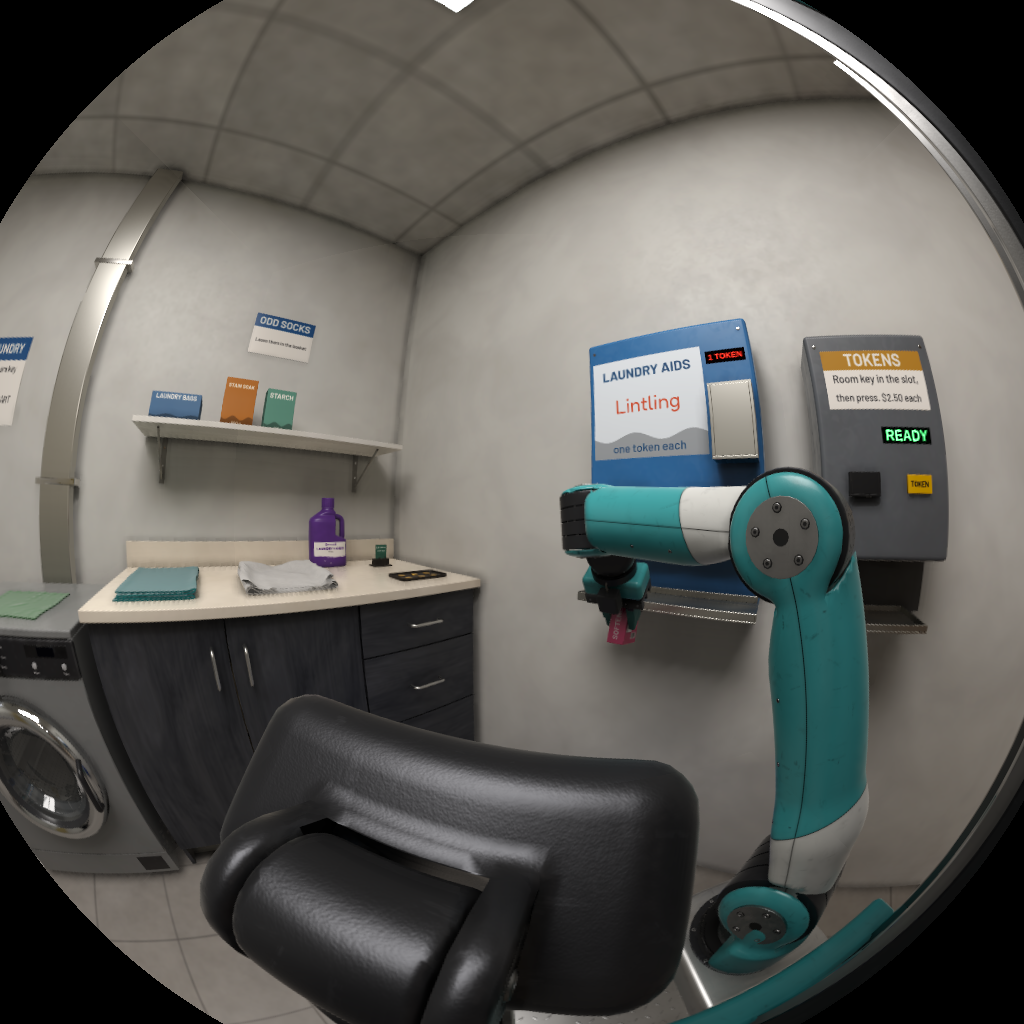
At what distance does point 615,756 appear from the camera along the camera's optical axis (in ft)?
2.916

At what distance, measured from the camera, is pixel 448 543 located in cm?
142.2

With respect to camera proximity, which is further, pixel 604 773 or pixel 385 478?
pixel 385 478

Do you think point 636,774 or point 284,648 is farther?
point 284,648

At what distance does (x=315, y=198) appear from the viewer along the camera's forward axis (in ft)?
3.555

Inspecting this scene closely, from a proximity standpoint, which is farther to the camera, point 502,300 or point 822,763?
point 502,300

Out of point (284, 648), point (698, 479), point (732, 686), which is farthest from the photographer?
point (284, 648)

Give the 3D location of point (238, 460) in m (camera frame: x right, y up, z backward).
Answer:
(-1.115, 0.210, -1.134)

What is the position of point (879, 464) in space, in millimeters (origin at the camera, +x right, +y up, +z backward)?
(668, 86, -390)

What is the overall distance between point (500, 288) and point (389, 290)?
2.538ft

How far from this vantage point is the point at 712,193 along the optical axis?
0.661 metres

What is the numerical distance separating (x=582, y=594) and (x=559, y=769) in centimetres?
74.7

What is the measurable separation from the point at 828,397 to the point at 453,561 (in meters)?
1.325

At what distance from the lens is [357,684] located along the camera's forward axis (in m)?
0.920

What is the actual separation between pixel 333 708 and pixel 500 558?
1.154 meters

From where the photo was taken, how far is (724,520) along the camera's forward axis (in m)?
0.232

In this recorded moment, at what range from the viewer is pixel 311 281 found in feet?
4.173

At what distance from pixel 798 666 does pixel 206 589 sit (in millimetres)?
1215

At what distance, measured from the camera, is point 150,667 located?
1.538 ft

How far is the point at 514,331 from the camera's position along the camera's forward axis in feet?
3.956

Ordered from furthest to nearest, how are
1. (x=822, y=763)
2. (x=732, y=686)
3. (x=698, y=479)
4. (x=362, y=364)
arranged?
1. (x=362, y=364)
2. (x=732, y=686)
3. (x=698, y=479)
4. (x=822, y=763)

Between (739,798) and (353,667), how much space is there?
1197mm

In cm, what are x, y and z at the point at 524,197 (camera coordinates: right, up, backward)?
(5.8, 145.5, -118.4)
